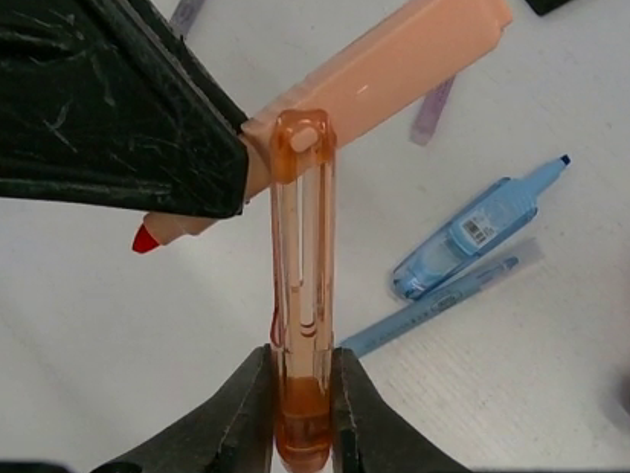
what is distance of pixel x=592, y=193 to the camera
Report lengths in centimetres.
Roughly 32.1cm.
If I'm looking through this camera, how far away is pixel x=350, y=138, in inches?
4.2in.
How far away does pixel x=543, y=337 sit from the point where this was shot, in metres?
I'd say 0.300m.
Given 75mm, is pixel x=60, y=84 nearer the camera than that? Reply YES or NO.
NO
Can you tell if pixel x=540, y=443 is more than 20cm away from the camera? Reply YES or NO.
YES
